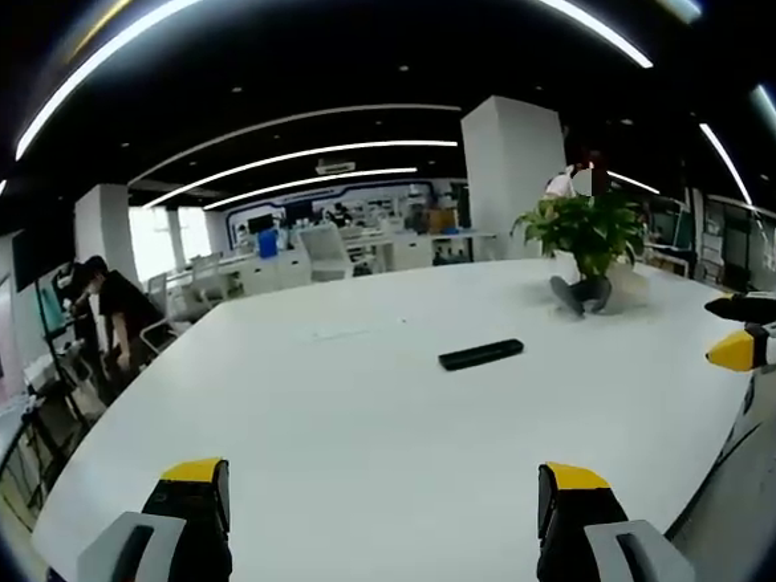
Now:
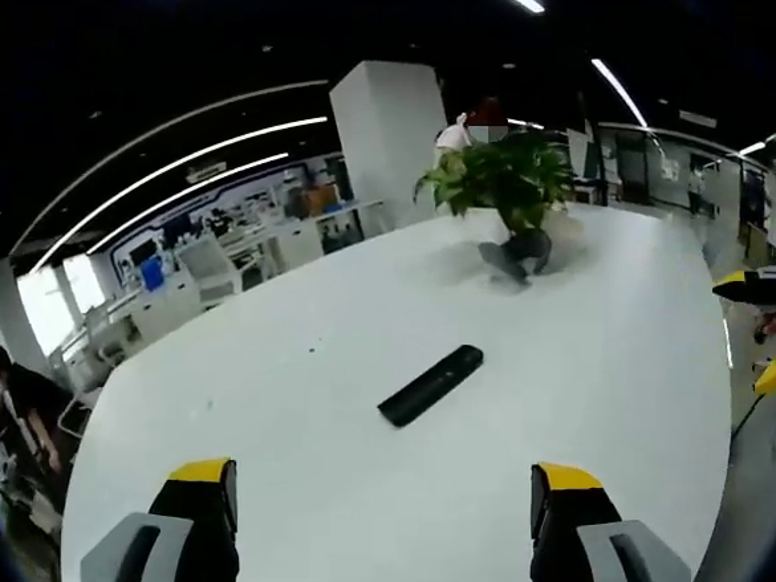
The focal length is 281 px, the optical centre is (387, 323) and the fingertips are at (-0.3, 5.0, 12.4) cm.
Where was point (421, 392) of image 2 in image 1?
[473, 356]
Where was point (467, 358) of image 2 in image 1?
[513, 346]
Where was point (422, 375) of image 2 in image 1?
[476, 348]
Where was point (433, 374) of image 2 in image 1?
[485, 348]
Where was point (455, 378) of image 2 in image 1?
[501, 354]
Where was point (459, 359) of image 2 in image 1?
[507, 346]
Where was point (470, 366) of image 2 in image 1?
[513, 351]
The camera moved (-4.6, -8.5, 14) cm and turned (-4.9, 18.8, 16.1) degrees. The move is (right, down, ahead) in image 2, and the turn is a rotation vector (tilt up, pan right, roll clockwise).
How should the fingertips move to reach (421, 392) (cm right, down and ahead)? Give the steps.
In image 1: (473, 356)
Lens distortion: small
Corrected for the turn = (473, 356) rotated by (4.9, -18.8, -16.1) degrees = (381, 320)
Disparity in y = 320 - 392 = -72 px
Pixels from centre = 320 - 323 = -3 px
Depth = (focal length * move down - pixels from centre * move ahead) / disparity = (281 * (-8.5) - (-3) * 14) / (-72) = (-2388.5 - (-42)) / (-72) = -2346.5 / (-72) = 32.6 cm
Right of the camera ~ 4.1 cm
Down from the camera ~ 8.2 cm
From the fingertips = (right, down, depth) - fingertips = (4.1, 8.2, 32.6) - (-0.3, 5.0, 12.4) = (4.4, 3.2, 20.2) cm
Between the fingers? no
